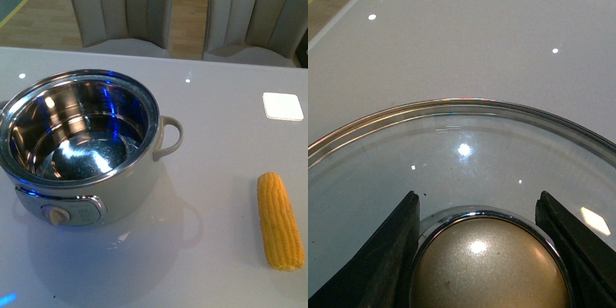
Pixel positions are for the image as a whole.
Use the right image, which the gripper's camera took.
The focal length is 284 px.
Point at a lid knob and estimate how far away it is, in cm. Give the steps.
Position in the image: (491, 266)
Opposite edges: (419, 262), (556, 262)
Apparent span = 556 - 419 = 137 px
Physical span: about 3.6 cm
Depth = focal length * physical span / apparent span = 284 * 3.6 / 137 = 7.5 cm
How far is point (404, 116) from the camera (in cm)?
18.3
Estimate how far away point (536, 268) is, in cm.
7.2
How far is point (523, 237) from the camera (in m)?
0.078
